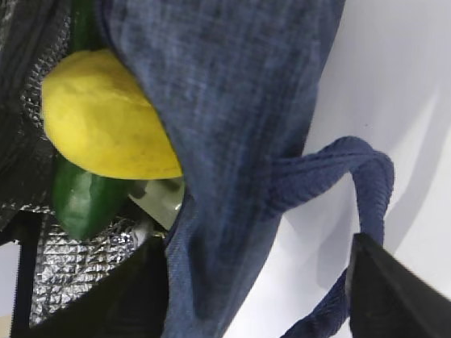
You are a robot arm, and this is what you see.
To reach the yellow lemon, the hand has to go left.
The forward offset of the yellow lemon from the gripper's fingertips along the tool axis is 1.1 in.
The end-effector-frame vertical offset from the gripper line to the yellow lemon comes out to 1.4 in up.
